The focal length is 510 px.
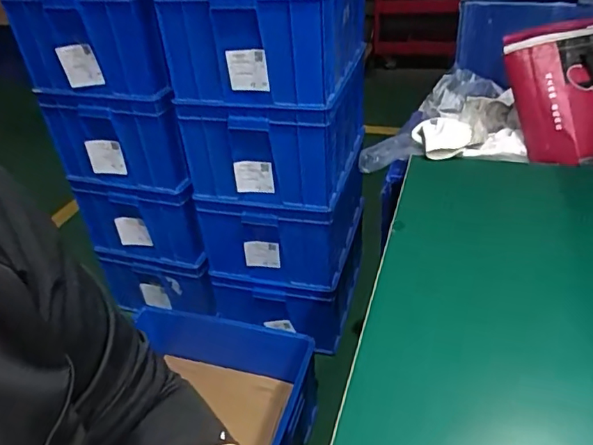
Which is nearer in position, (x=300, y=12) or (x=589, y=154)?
(x=589, y=154)

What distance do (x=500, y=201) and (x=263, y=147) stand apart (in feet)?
2.008

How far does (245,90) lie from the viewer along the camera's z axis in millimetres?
1232

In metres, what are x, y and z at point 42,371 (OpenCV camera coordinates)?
(-0.116, 0.068, 0.235)

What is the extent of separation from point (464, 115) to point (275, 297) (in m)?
0.764

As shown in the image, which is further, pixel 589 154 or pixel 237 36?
pixel 237 36

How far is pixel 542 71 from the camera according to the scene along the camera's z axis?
945 millimetres

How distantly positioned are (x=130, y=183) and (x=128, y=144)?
0.128 meters

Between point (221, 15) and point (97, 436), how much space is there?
1026 millimetres

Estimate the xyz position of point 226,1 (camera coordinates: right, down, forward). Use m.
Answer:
(-0.154, -0.487, 1.131)

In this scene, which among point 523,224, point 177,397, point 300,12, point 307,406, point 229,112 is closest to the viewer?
point 177,397

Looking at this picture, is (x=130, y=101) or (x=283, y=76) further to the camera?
(x=130, y=101)

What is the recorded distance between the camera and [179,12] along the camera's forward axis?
3.843 ft

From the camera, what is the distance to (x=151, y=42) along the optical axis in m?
1.246

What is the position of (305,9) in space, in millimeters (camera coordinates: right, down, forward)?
(20, -459, 1105)

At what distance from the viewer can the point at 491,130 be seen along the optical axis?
1.085 metres

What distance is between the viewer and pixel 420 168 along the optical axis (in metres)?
0.983

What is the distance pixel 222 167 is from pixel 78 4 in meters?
0.517

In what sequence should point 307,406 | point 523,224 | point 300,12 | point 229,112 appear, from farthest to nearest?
1. point 307,406
2. point 229,112
3. point 300,12
4. point 523,224

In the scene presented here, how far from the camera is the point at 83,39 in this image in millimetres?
1286

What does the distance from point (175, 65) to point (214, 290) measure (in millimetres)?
730

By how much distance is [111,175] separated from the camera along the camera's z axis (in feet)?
4.959

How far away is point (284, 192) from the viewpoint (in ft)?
4.476
